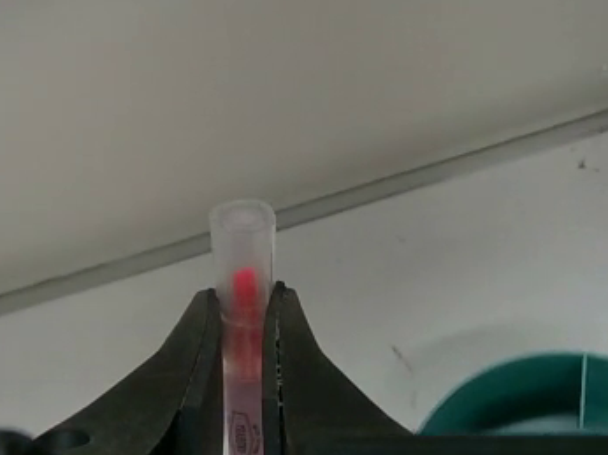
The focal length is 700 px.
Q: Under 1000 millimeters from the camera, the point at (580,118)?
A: yes
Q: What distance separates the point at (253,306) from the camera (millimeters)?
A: 131 millimeters
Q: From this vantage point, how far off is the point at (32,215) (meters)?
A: 0.496 meters
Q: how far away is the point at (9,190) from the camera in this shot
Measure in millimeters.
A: 469 millimeters
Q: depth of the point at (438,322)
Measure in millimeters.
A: 443 millimeters
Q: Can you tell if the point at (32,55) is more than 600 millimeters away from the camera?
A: no
